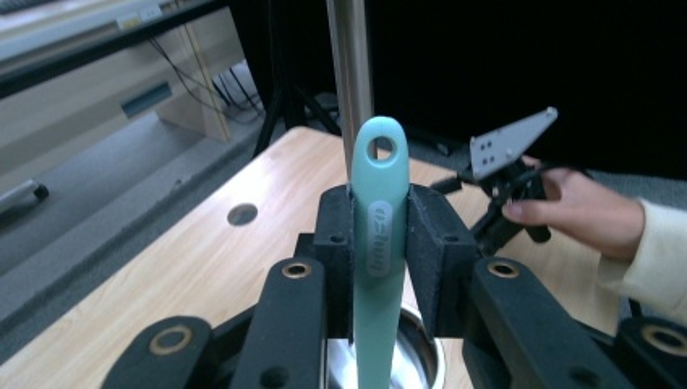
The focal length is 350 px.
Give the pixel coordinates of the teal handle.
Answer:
(378, 162)

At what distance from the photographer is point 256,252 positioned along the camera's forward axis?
20.13 inches

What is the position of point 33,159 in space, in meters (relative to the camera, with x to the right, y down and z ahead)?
(-1.030, -0.116, 1.157)

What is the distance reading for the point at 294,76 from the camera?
4.906 ft

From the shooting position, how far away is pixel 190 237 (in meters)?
0.54

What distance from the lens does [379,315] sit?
0.13 m

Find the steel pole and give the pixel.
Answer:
(349, 65)

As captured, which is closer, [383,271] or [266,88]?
[383,271]

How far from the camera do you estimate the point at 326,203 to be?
0.316 ft

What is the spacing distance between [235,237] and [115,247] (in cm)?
107.9

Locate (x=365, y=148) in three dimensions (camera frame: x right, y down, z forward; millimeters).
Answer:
(6, -13, 98)

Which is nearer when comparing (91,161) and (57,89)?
(57,89)

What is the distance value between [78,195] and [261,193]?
56.79 inches

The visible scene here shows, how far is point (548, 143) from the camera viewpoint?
1.25m

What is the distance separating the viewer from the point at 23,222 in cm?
147.6

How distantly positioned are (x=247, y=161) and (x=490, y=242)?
143.4 centimetres

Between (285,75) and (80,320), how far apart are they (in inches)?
47.20

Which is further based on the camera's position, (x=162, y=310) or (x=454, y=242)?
(x=162, y=310)

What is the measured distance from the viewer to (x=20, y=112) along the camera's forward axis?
43.10 inches
